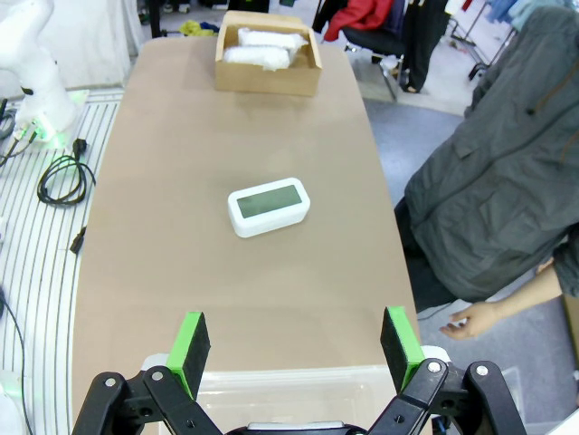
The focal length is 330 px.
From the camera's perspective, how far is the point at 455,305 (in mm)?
1519

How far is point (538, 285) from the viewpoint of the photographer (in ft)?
1.73

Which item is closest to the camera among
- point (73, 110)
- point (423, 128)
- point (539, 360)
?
point (73, 110)

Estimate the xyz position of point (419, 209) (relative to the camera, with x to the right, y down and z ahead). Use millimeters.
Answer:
(314, -34, 759)

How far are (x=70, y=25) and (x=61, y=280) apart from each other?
160.9cm

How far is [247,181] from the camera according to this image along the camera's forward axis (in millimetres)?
626

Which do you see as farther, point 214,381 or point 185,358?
point 214,381

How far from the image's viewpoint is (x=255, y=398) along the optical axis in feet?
1.47

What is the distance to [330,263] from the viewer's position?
1.893ft

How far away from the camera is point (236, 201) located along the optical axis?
21.58 inches

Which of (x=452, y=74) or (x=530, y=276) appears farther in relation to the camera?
(x=452, y=74)

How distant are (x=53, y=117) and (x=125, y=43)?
4.650ft

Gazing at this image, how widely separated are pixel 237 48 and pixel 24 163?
2.169ft

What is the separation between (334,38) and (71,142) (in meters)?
1.88

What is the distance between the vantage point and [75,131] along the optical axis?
76.7 cm

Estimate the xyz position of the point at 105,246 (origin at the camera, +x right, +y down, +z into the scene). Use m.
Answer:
(-0.326, 0.039, 0.517)

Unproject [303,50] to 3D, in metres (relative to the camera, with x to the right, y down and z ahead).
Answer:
(0.037, -0.480, 0.827)

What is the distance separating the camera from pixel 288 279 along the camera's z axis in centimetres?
54.9

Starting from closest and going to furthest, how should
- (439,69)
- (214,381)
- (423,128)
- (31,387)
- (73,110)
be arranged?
(214,381), (31,387), (73,110), (423,128), (439,69)

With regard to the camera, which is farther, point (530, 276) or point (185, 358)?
point (530, 276)

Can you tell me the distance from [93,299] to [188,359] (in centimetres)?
46.9

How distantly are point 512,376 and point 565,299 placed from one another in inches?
29.55

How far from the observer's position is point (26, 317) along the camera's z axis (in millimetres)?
534
